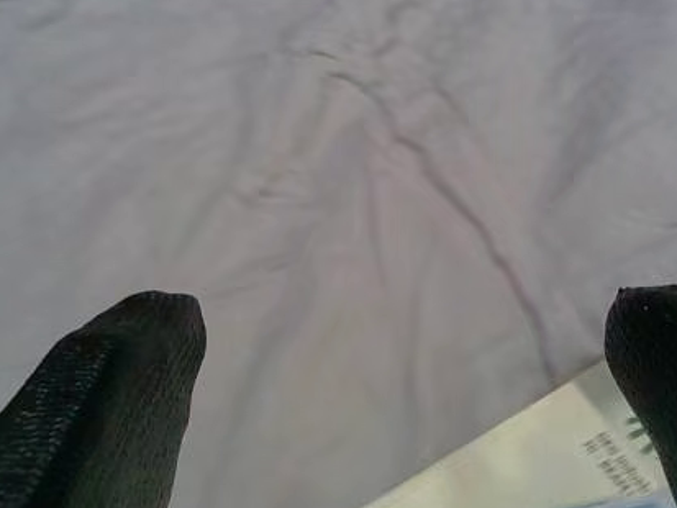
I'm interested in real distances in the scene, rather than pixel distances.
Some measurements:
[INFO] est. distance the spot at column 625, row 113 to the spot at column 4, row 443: 41.3 centimetres
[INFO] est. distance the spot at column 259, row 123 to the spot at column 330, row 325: 18.6 centimetres
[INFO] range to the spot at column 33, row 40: 62.0 centimetres
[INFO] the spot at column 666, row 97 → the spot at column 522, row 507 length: 28.3 centimetres
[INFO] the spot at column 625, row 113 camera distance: 40.3 centimetres
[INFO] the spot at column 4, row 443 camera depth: 6.4 centimetres
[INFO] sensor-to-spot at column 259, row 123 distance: 46.7 centimetres
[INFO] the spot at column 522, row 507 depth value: 25.8 centimetres
